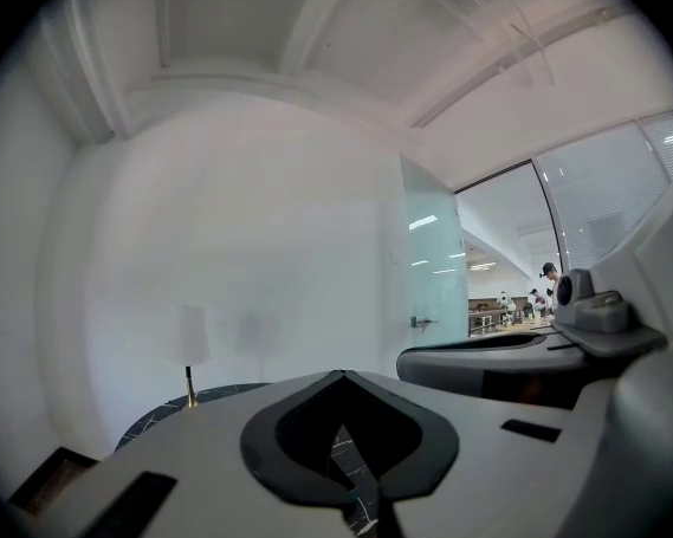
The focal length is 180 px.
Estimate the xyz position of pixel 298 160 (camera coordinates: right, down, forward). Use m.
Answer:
(-0.238, -0.687, 1.030)

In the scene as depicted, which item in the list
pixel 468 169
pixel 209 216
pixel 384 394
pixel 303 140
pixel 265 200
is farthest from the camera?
pixel 468 169

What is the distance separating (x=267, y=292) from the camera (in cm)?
83.8

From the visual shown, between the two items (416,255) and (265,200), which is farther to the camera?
(416,255)

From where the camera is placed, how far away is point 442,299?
128.9 cm

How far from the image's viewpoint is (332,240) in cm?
104.0

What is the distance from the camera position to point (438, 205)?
58.59 inches

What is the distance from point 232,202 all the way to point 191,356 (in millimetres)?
737

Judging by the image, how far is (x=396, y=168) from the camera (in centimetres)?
140.7

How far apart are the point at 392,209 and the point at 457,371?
1.37 metres

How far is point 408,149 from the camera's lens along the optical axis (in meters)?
1.93

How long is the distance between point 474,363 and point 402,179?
1556 millimetres

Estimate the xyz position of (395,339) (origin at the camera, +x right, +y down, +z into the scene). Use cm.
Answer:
(40.2, 48.0, 111.8)

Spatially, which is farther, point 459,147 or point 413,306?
point 459,147

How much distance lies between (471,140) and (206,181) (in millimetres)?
2839

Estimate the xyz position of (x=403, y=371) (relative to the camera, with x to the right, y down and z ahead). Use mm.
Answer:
(45, 69, 104)

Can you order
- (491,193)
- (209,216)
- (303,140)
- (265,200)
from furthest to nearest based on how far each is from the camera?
1. (491,193)
2. (303,140)
3. (265,200)
4. (209,216)

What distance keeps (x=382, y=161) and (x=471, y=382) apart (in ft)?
5.37

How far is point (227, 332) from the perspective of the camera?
72.4 centimetres

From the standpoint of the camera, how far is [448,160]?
1948mm

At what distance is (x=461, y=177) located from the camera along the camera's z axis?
1.71 meters

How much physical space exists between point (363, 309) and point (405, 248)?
0.55 meters
